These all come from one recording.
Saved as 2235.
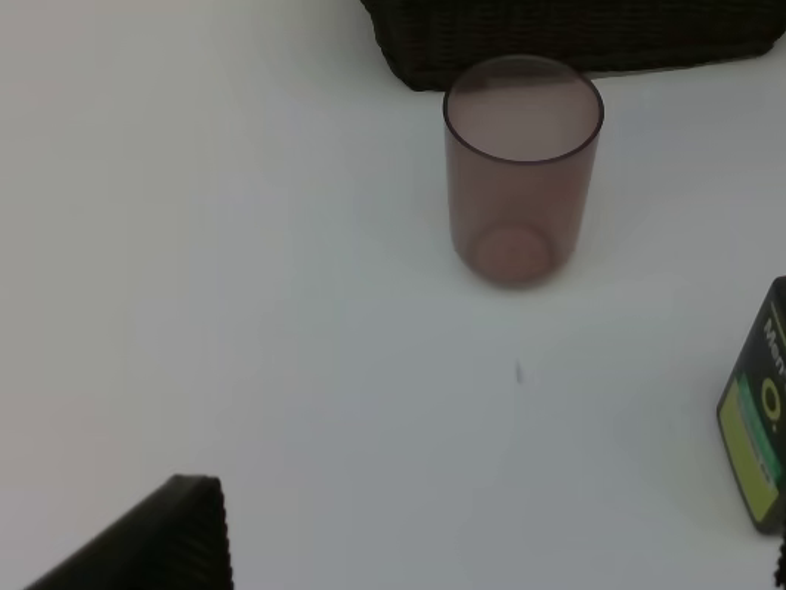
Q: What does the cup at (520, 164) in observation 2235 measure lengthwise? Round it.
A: about 11 cm
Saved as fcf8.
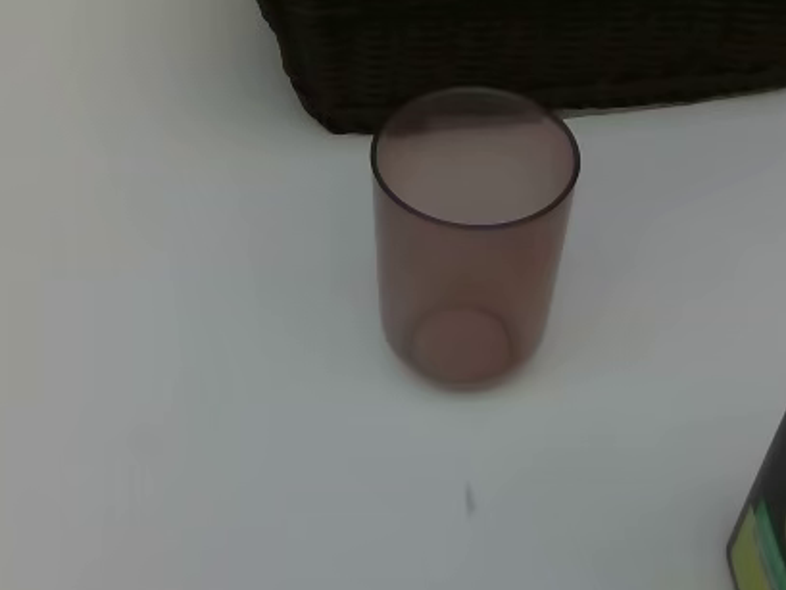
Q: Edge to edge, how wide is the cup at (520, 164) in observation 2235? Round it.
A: about 6 cm
